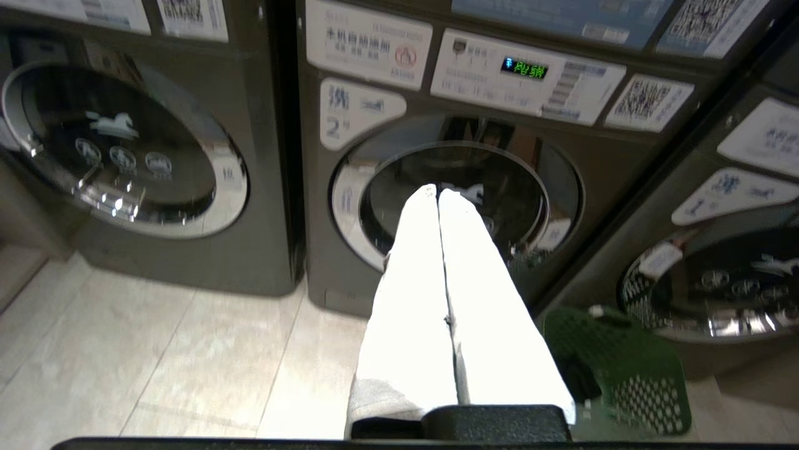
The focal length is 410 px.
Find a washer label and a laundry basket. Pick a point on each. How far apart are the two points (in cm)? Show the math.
Washer label: pixel (367, 44), depth: about 61.9 cm
Laundry basket: pixel (642, 410), depth: about 114.2 cm
Offset in the image plane: about 107.2 cm
Depth offset = 114.2 - 61.9 = 52.3 cm
Straight-line distance = sqrt(offset in the image plane^2 + depth offset^2) = sqrt(107.2^2 + 52.3^2) = 119.3 cm
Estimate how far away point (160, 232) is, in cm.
106.8
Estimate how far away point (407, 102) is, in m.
0.69
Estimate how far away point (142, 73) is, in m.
0.71
